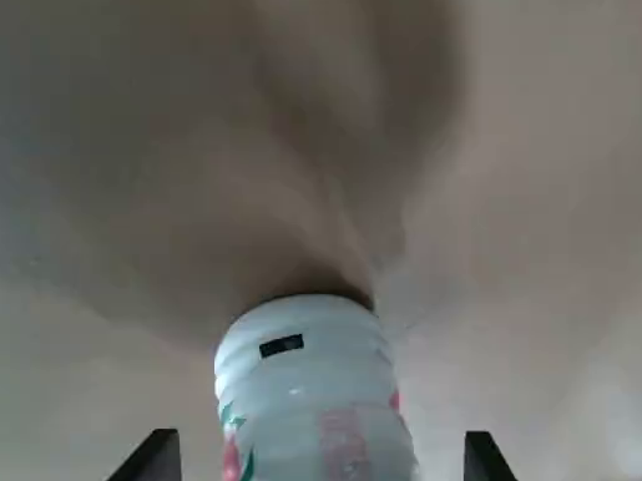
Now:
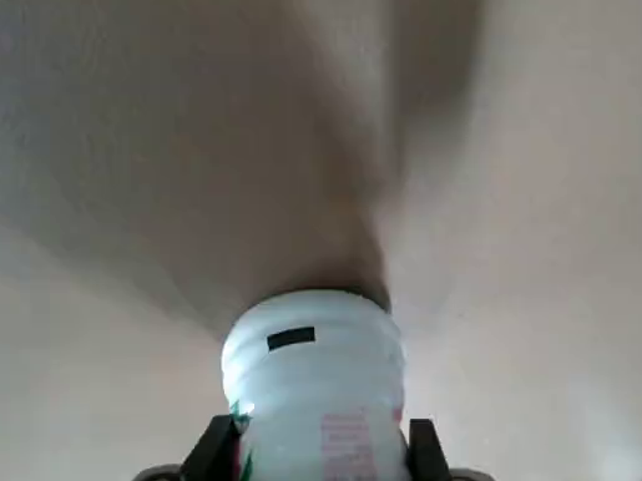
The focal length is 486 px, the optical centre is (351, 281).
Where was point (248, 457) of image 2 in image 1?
moved
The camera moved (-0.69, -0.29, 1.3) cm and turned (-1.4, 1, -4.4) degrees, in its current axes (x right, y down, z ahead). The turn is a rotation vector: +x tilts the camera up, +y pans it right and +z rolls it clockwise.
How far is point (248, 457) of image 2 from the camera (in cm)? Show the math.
Same point in image 1: it moved, so can't triangulate
Depth ≈ 13.0 cm
